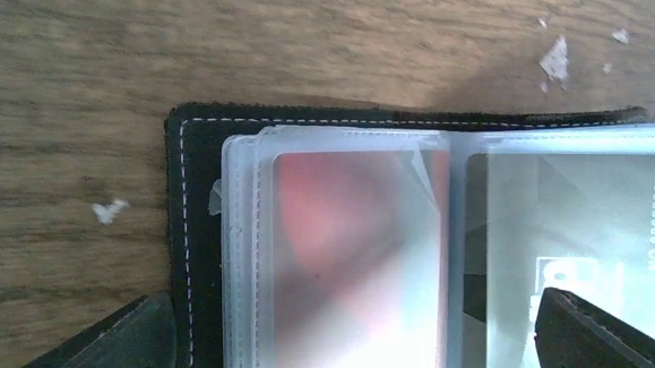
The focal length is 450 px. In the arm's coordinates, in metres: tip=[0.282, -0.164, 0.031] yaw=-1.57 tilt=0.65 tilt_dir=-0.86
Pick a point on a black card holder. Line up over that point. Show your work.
Black card holder: at (197, 128)
Spot straight below the gripper: (327, 300)
Gap right in the image ≈ -0.029 m
Gap up in the image ≈ 0.041 m
Image right, in the arm's axes = (cos(yaw), sin(yaw)) = (cos(-1.57), sin(-1.57)) = (0.001, -1.000)
Image up, in the arm's axes = (-sin(yaw), cos(yaw)) = (1.000, 0.001)
Move = gap right × image right + gap up × image up = -0.029 × (0.001, -1.000) + 0.041 × (1.000, 0.001) = (0.041, 0.029) m
Goal = tip + move = (0.282, -0.164) + (0.041, 0.029) = (0.323, -0.135) m
Distance to move = √(0.041² + 0.029²) = 0.050 m
Lined up before the move (within 0.02 m)? 0.050 ≥ 0.02, so no
